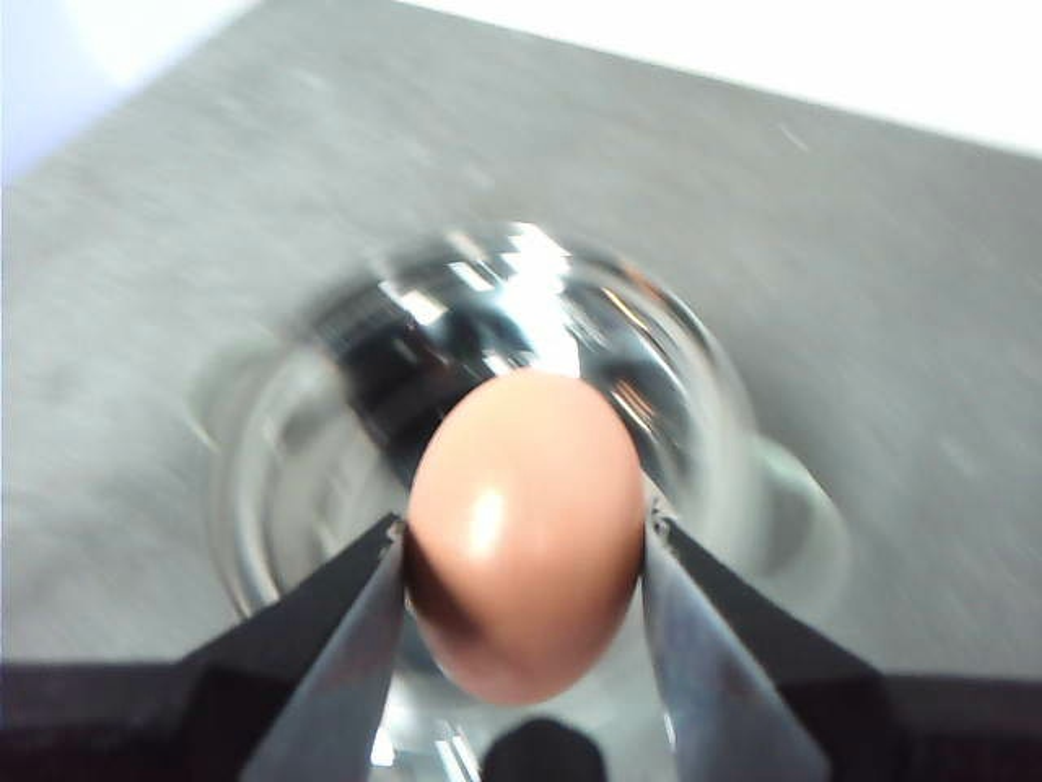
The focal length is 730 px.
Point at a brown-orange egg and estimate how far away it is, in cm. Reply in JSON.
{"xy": [526, 504], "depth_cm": 11.0}
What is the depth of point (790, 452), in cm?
43.6
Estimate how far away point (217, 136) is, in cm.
69.5
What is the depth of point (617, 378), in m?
0.367
